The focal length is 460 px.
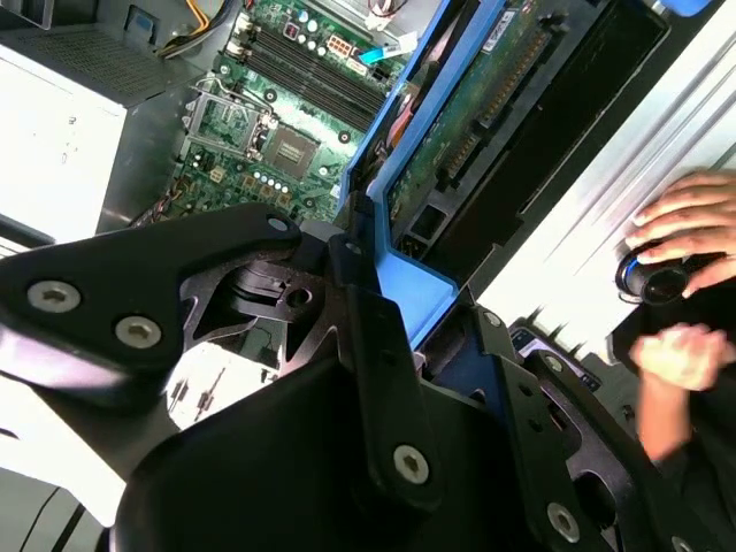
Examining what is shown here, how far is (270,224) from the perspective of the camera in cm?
10.8

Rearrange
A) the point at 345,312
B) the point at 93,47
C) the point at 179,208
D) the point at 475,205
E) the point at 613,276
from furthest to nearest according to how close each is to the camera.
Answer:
the point at 613,276
the point at 179,208
the point at 93,47
the point at 475,205
the point at 345,312

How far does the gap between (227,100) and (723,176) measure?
0.471 meters

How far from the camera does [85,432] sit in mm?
62

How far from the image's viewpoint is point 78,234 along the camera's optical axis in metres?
0.321

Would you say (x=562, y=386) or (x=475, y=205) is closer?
(x=562, y=386)

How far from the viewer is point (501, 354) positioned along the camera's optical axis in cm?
11.5

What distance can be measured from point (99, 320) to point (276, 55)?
372 millimetres

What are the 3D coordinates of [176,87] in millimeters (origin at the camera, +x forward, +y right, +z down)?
(347, -146, -143)

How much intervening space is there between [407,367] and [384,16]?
36.1 cm

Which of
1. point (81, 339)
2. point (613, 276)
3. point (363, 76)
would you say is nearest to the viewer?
point (81, 339)

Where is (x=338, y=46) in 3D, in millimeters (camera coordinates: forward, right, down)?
(373, -23, -187)

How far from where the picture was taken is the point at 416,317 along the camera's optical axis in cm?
14.0

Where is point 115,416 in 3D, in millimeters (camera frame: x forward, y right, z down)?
(66, -37, 21)

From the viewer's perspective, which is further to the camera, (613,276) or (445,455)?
(613,276)

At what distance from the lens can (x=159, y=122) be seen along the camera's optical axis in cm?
34.4

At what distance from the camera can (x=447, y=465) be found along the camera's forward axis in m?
0.076

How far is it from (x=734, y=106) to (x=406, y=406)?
0.507 m

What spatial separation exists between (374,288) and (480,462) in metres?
0.045

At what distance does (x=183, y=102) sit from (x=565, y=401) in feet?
1.241

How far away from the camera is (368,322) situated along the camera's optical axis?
89 millimetres

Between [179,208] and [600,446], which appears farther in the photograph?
[179,208]

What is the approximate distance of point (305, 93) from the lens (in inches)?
15.67
